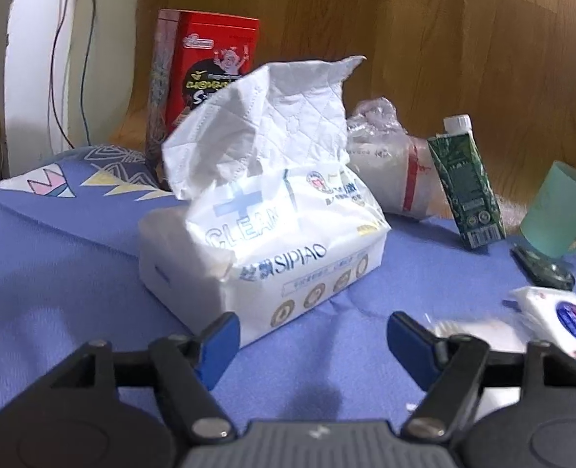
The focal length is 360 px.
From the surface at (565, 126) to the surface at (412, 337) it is 471 millimeters.
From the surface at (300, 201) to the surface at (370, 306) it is 84 millimeters.
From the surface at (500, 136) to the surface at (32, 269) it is 527 millimeters.
